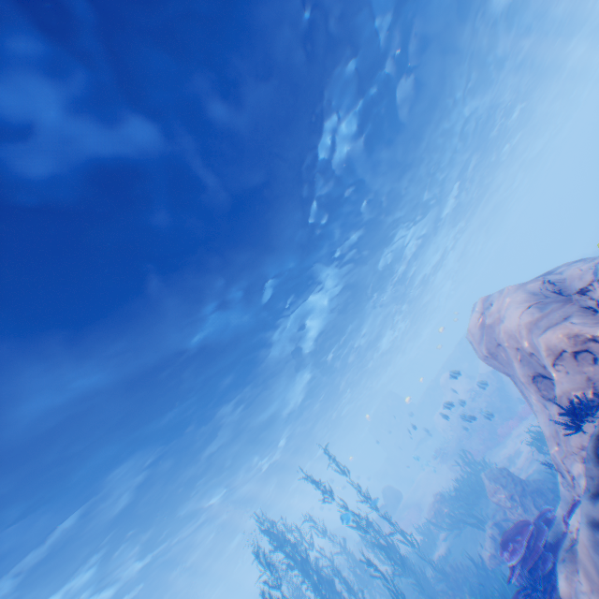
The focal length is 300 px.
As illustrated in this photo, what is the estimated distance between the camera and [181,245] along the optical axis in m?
8.85

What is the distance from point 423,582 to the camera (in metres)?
14.2

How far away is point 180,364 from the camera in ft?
37.8

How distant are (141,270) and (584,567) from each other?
9940mm

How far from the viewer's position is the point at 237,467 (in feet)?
71.3

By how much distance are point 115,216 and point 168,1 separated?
14.6 ft

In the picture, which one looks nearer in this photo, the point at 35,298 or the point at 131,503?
the point at 35,298

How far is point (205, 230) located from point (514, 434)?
20.6m

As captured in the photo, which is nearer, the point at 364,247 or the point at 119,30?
the point at 119,30

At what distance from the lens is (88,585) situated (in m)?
15.1

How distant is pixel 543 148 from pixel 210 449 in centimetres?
6224

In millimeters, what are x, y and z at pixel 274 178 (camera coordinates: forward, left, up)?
(10133, 839, 4101)

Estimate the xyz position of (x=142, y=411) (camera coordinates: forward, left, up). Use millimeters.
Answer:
(11344, 5938, -4236)

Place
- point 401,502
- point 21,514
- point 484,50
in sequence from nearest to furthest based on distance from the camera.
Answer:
1. point 21,514
2. point 484,50
3. point 401,502

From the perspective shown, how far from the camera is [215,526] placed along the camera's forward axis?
25219mm

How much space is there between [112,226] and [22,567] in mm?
13469

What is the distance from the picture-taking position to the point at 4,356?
695 centimetres

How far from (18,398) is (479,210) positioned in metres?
43.3

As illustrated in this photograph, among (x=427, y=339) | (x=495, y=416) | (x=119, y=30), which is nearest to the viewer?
(x=119, y=30)

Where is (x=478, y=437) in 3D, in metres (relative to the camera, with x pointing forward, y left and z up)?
(22.17, -13.27, -10.22)

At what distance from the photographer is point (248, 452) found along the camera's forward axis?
71.6ft

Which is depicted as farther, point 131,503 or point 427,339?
point 427,339

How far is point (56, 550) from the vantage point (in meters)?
11.9
